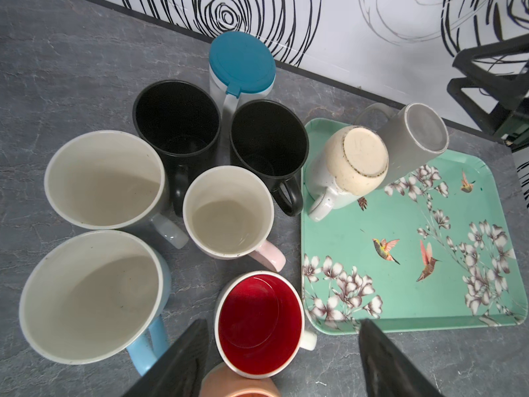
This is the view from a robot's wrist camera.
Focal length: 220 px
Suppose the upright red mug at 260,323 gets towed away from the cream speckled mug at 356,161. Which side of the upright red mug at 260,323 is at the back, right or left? right
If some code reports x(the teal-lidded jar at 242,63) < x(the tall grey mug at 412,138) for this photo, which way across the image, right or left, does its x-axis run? right
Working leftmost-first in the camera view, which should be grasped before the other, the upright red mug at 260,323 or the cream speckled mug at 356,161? the upright red mug
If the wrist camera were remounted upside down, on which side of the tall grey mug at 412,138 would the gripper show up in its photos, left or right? right
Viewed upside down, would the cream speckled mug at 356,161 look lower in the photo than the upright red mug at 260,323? yes
